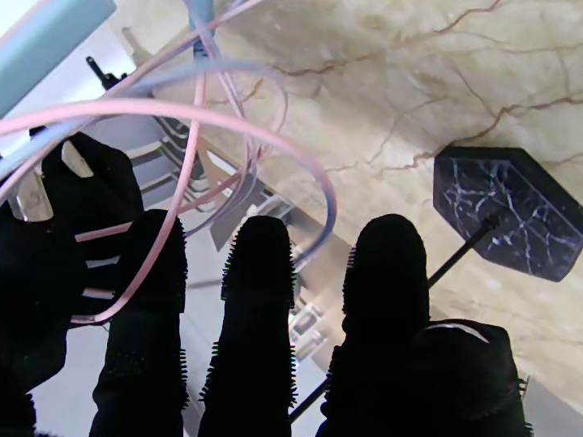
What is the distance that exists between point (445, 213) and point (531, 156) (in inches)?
2.95

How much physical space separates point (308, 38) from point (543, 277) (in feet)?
0.701

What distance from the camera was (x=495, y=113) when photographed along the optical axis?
24.0 centimetres

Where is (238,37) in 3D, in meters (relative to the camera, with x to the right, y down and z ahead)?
(-0.048, -0.157, 0.403)

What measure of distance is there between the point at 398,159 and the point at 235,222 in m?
0.402

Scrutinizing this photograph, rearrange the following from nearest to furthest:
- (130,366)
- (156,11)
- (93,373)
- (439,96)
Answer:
(130,366), (439,96), (156,11), (93,373)

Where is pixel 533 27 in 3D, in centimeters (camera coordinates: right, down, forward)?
(9.4, -7.4, 19.5)

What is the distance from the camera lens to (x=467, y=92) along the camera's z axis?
0.245 meters

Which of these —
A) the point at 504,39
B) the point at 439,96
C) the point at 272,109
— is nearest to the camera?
the point at 504,39

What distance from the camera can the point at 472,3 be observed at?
20.8 centimetres

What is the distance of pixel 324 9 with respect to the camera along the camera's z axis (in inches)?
11.24

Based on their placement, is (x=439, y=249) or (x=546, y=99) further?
(x=439, y=249)

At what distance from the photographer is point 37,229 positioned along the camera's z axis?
95 millimetres

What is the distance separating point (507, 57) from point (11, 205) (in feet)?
0.680

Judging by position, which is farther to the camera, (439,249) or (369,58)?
(439,249)

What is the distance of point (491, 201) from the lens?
0.262 m

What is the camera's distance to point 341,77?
32.3 cm

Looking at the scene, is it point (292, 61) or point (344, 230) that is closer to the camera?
point (292, 61)

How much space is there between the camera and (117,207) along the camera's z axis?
5.85 inches

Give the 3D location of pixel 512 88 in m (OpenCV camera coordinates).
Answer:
(0.099, -0.058, 0.222)

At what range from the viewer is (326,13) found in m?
0.288

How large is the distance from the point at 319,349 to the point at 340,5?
0.390 m

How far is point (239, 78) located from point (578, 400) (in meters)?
0.418
